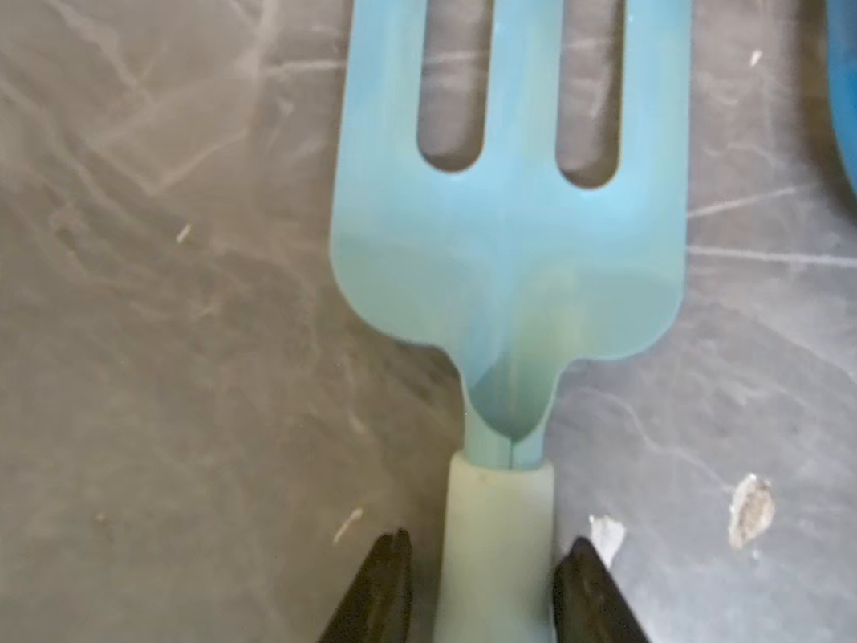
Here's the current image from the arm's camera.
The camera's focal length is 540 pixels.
[INFO] the pale-blue metal hand rake located at (504, 262) target offset from fingertips: 0.2 inches to the right, 1.8 inches up, 0.9 inches forward.
